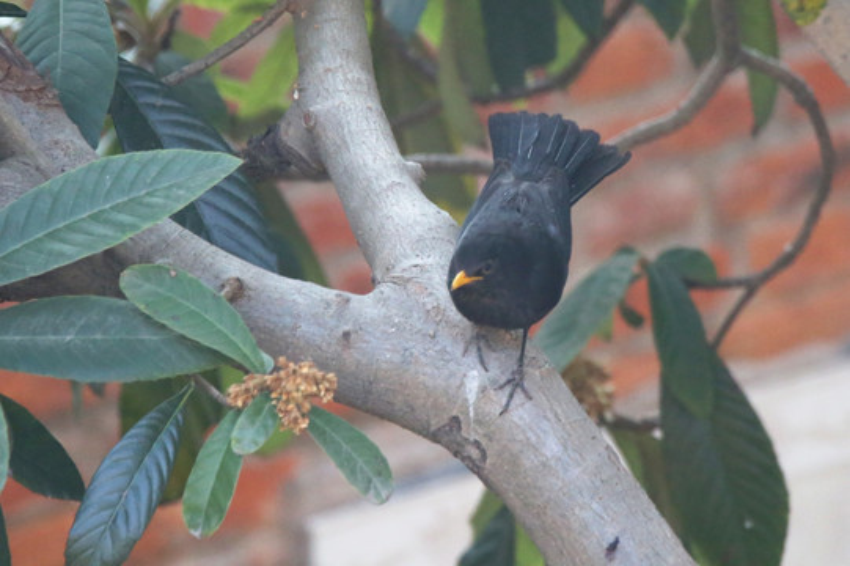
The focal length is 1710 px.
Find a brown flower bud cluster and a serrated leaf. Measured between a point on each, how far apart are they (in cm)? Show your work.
Brown flower bud cluster: at (286, 390), depth ≈ 89.4 cm
Serrated leaf: at (190, 131), depth ≈ 113.9 cm
Offset across the image ≈ 17.8 cm
Depth offset = 113.9 - 89.4 = 24.5 cm
Straight-line distance = √(offset across the image² + depth offset²) = √(17.8² + 24.5²) = 30.3 cm
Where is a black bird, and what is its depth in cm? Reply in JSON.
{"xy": [523, 222], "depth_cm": 112.8}
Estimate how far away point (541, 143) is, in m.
1.202
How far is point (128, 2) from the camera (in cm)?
135.6
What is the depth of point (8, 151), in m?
0.980
